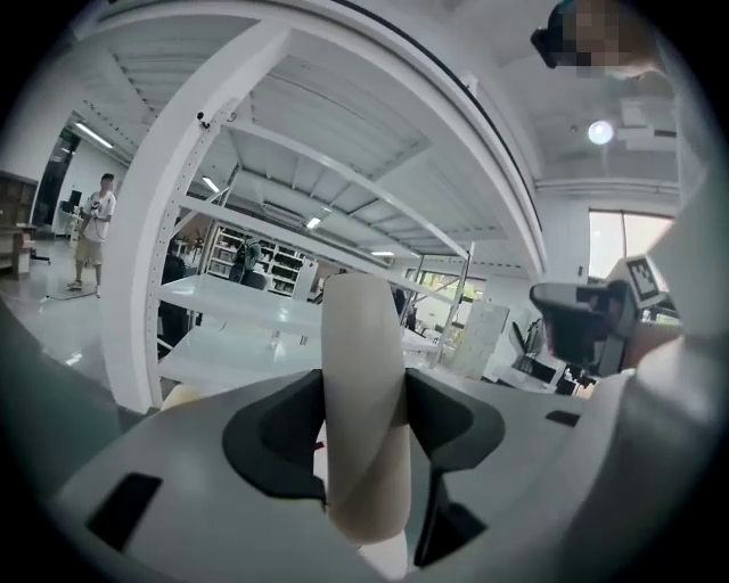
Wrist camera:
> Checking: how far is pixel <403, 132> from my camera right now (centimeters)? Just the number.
137.3
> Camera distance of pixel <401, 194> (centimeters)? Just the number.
256.0
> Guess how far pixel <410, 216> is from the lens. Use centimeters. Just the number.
101.8
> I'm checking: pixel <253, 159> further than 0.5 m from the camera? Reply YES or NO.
YES
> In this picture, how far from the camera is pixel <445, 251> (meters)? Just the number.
1.464
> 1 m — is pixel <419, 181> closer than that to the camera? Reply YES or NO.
NO
